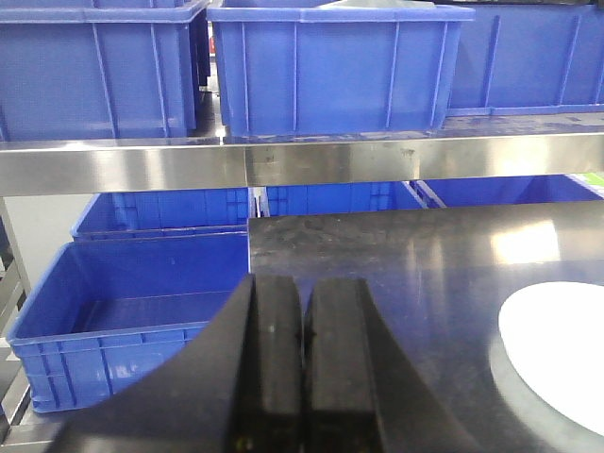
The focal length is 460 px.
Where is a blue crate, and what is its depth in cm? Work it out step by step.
Pixel: (307, 70)
Edge pixels: (218, 67), (453, 67)
Span in the image = 453 - 218 = 235 px
True span ≈ 31.9 cm
Distance from the camera = focal length × true span / span in the image = 460 × 31.9 / 235 = 62.4 cm
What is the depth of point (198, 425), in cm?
6.1
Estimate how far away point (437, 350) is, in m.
0.402
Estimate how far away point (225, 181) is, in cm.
60.1
